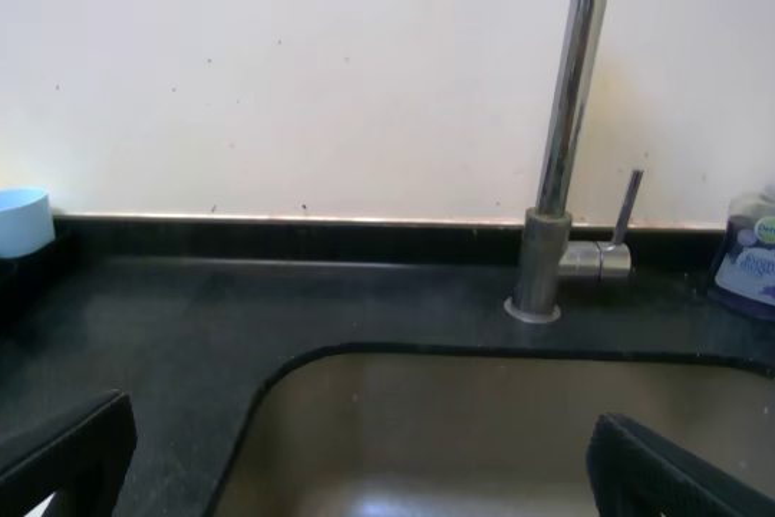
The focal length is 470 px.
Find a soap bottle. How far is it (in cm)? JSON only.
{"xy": [769, 252], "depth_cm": 44.6}
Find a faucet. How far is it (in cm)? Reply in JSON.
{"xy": [564, 158], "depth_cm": 39.4}
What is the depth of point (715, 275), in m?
0.495
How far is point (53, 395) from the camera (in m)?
0.354
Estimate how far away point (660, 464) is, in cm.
7.6
